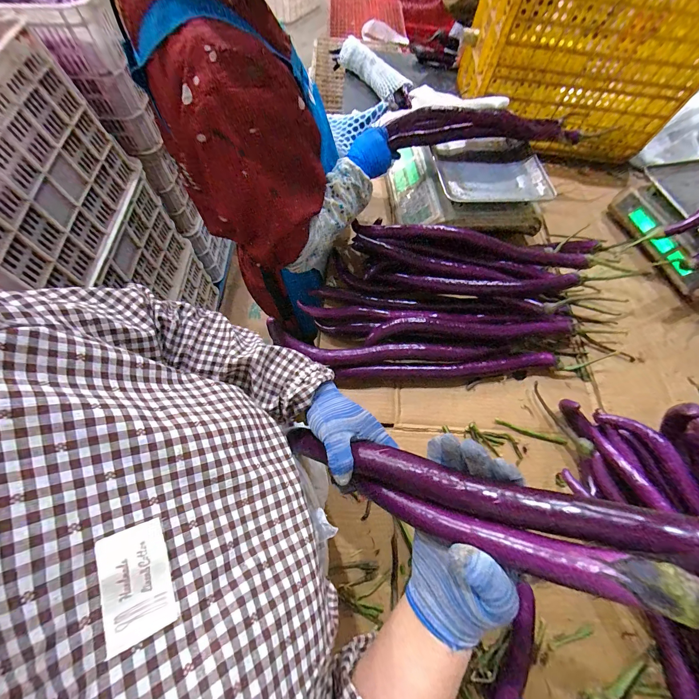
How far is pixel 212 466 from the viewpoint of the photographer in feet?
0.680

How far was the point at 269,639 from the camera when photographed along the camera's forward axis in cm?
17.2

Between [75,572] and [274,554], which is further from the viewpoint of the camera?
[274,554]

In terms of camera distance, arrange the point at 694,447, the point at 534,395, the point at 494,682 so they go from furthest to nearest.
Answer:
the point at 534,395 → the point at 694,447 → the point at 494,682

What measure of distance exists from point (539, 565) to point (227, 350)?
0.333m

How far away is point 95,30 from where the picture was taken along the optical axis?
0.658 m

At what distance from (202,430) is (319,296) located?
17.82 inches

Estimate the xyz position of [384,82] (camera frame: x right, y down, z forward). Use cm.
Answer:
(10.9, -84.5, 93.6)

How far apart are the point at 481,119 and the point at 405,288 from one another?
0.420 metres

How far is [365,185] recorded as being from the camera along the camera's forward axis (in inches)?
21.83

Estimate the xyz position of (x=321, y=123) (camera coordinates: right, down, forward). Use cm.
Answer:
(-5.1, -41.0, 53.8)

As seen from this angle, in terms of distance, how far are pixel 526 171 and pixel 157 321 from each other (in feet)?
2.564

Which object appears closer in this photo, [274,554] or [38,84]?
[274,554]

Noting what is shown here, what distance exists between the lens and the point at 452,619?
23.1 centimetres

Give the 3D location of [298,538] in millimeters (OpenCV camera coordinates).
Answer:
(-38, 143, 223)

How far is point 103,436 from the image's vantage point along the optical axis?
175 mm

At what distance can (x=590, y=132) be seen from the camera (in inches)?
32.32

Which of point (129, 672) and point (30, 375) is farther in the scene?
point (30, 375)

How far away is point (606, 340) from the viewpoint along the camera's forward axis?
0.594 m

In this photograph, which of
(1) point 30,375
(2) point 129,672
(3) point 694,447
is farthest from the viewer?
(3) point 694,447

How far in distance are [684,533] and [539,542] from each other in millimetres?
82

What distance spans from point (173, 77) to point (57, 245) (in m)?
0.514

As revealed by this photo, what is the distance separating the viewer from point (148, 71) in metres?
0.356
